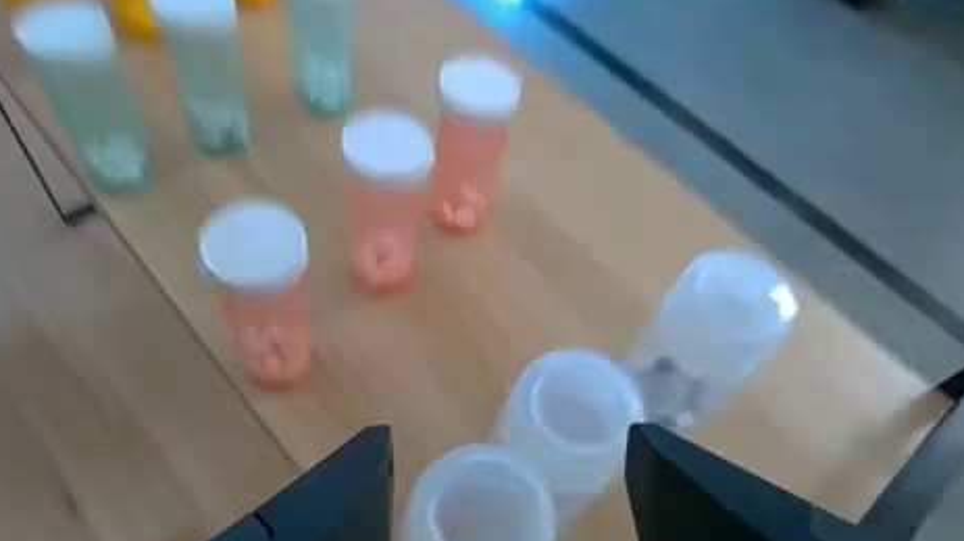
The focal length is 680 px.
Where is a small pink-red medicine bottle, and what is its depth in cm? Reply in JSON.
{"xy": [386, 138], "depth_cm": 19.5}
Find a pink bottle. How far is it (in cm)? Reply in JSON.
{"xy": [477, 82], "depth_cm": 21.3}
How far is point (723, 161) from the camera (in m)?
1.82
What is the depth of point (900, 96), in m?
2.07
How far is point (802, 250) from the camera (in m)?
1.68
